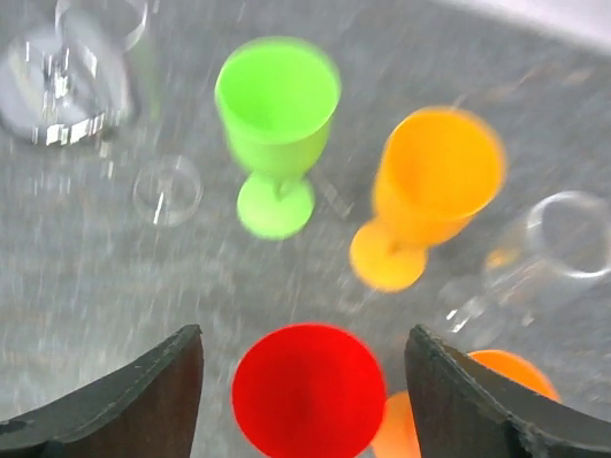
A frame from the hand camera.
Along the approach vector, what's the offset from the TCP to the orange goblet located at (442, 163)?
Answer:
Approx. 0.221 metres.
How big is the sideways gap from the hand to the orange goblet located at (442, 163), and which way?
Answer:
Right: 0.102 metres.
